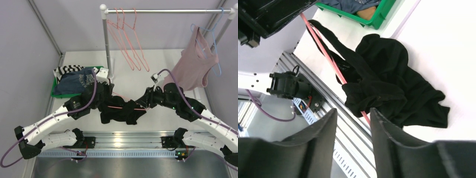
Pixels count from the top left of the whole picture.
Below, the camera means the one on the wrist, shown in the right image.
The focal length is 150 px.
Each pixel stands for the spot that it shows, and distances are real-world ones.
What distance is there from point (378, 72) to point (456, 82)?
177 millimetres

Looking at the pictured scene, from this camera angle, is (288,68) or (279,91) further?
(288,68)

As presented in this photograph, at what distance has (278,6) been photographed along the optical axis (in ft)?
0.559

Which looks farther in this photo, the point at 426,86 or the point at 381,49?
the point at 381,49

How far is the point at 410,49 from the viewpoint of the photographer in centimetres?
39.3

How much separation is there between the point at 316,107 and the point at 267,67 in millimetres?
399

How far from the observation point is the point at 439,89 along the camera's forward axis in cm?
33.8

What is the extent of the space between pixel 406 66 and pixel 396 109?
0.112m

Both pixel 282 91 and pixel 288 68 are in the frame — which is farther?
pixel 288 68

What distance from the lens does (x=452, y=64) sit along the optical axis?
333 mm

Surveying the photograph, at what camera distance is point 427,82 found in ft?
1.090

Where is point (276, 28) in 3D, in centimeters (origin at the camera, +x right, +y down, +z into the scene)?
(-10.3, -7.9, 18.4)

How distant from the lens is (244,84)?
1.332ft

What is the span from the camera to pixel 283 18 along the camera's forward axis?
183 mm

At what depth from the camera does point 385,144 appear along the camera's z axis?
0.073 m

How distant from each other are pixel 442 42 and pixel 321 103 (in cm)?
40.8

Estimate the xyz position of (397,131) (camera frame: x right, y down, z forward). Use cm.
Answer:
(2.4, 2.5, 8.6)
